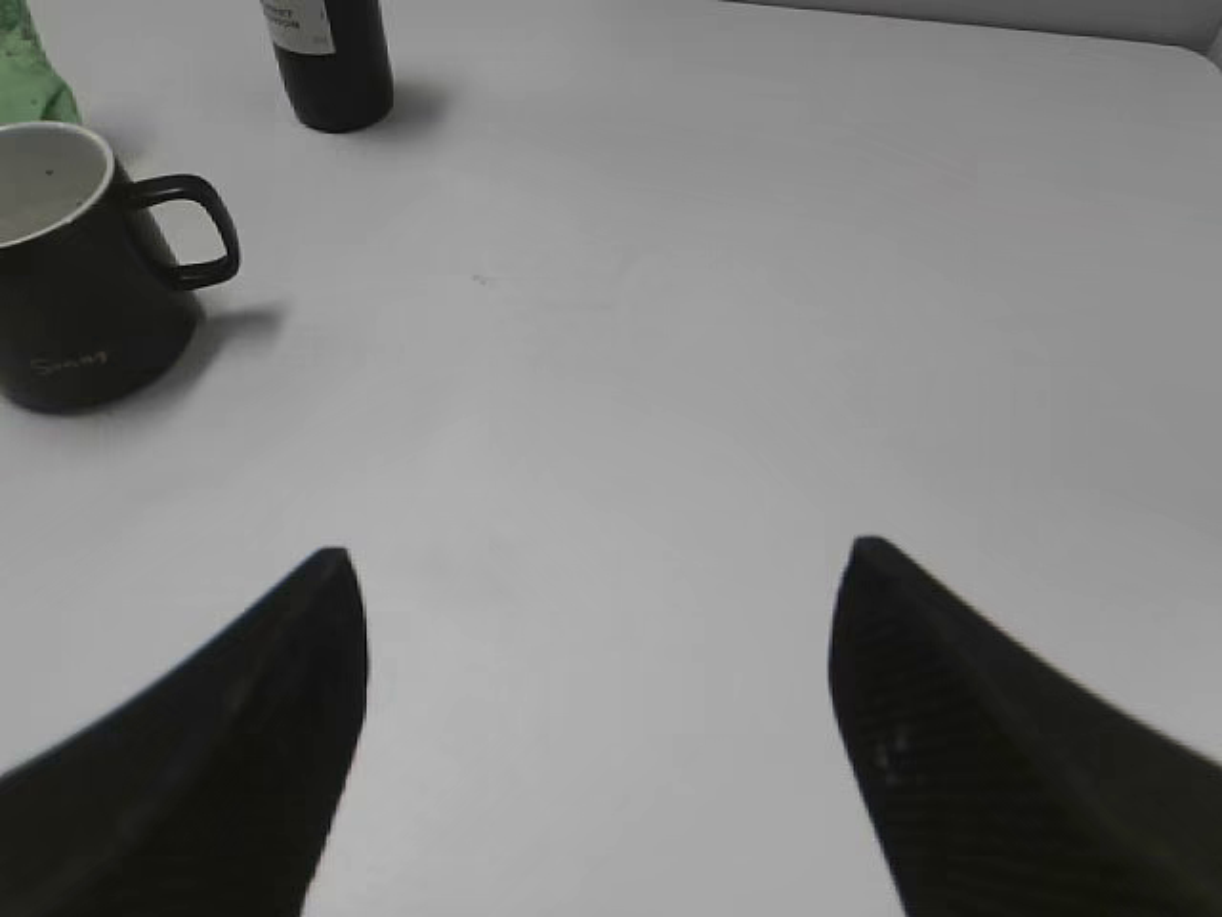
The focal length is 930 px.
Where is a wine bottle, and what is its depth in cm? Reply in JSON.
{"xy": [329, 42], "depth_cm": 48.3}
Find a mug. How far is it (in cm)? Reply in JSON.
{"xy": [100, 310], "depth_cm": 36.5}
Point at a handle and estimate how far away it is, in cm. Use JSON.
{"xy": [149, 191], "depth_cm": 37.5}
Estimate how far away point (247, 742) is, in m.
0.08
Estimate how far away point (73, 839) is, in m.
0.06
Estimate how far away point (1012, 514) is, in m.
0.37
